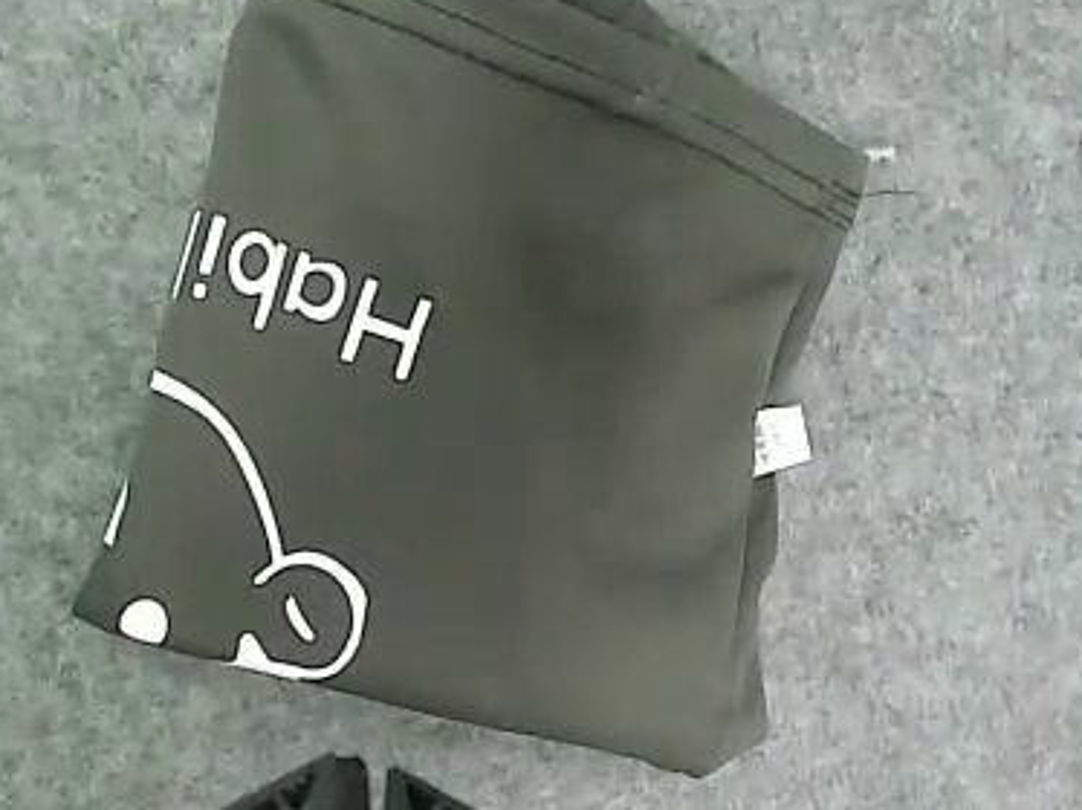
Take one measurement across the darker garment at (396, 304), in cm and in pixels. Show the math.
Physical size ≈ 14.3 cm
Edge pixels: (180, 253), (783, 396)
Size in the image = √((783 − 180)² + (396 − 253)²) = 620 px
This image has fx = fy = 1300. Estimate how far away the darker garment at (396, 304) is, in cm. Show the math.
Distance = focal length × physical size / size in the image = 1300 × 14.3 / 620 = 30.0 cm
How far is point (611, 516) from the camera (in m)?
0.30
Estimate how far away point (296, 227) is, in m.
0.28
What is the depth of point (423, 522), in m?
0.29
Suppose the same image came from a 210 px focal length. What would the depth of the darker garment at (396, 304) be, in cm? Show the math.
Distance = focal length × physical size / size in the image = 210 × 14.3 / 620 = 4.8 cm
